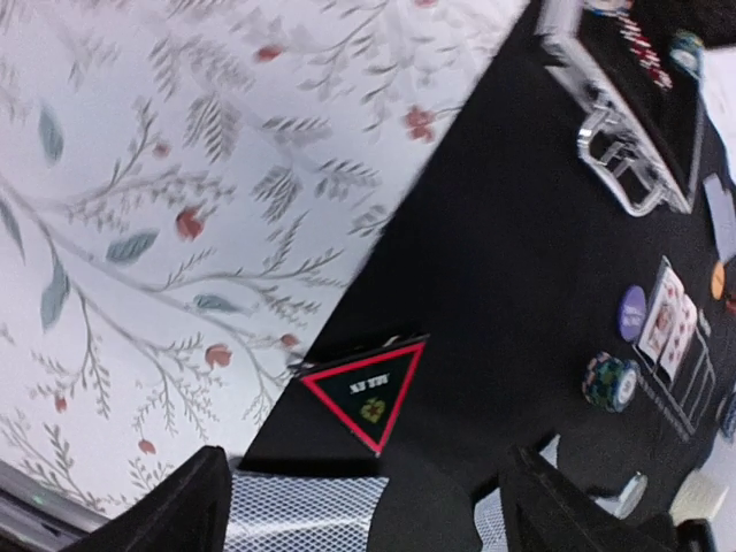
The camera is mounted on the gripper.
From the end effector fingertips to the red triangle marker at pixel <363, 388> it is 0.080 metres.
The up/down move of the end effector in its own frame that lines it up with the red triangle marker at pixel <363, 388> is 0.036 metres down.
